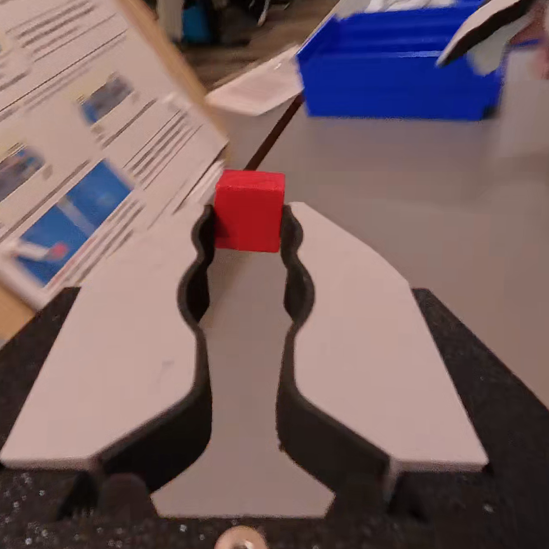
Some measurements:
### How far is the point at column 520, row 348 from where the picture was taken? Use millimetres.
395

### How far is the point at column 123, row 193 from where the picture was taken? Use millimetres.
387

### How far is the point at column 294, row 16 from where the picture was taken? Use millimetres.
3716

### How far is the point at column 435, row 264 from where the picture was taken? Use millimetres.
476

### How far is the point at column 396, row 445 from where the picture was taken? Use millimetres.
67

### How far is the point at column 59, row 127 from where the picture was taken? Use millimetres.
350

